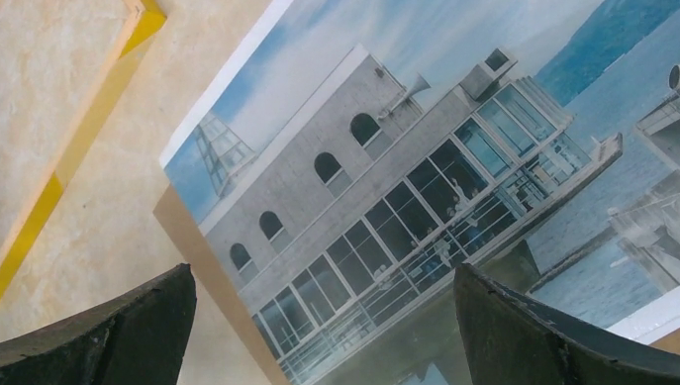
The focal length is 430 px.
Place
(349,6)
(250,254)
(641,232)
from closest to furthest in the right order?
(641,232) < (349,6) < (250,254)

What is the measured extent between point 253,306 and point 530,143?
0.211m

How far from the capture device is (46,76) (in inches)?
18.16

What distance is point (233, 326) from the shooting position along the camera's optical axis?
0.317 m

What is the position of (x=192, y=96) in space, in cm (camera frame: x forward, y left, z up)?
(34.9, 12.0, 7.8)

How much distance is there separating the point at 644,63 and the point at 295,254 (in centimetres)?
21.8

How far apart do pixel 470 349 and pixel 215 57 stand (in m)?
0.293

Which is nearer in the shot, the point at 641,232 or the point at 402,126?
the point at 641,232

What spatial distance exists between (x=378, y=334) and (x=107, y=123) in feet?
1.060

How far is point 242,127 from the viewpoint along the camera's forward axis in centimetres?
31.6

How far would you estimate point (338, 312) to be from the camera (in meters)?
0.272

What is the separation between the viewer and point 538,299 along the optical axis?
0.216 meters

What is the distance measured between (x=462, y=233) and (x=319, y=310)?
10.8 centimetres

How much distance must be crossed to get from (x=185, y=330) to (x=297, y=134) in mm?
180

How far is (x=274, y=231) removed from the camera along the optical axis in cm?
29.9

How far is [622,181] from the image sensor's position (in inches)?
7.90

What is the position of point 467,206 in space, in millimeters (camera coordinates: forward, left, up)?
(236, -70, -8)

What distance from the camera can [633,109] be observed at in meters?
0.200

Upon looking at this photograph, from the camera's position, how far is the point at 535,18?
222mm

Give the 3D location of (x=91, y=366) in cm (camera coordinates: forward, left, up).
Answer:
(8.1, 4.9, -3.4)

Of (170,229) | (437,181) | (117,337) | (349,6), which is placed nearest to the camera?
(117,337)

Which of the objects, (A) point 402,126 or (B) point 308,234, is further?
(B) point 308,234

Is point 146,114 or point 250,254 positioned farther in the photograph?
point 146,114
